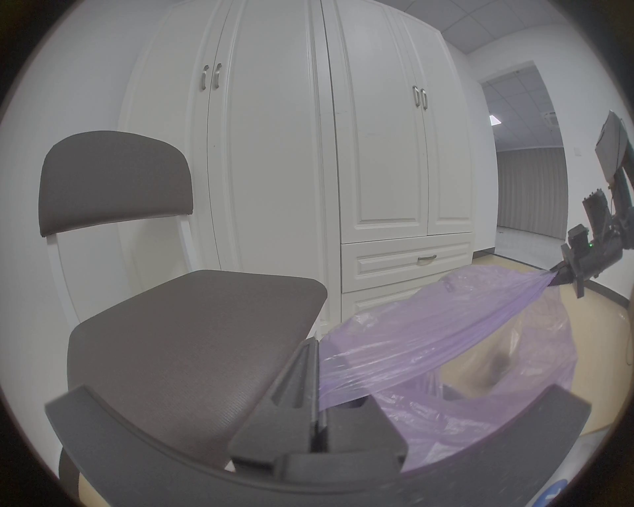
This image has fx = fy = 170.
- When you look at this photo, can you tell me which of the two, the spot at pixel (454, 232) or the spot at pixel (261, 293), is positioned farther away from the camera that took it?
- the spot at pixel (454, 232)
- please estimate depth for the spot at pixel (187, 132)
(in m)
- ~0.377 meters
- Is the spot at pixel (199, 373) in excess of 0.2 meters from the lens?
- no
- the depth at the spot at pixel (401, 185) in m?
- ~0.566 meters
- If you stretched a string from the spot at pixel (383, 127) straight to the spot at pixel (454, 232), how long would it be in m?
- ~0.575 meters
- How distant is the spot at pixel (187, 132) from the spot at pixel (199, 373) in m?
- ~0.623 meters
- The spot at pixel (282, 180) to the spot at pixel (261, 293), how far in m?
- ~0.358 meters
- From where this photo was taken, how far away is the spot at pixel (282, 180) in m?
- ~0.482 meters
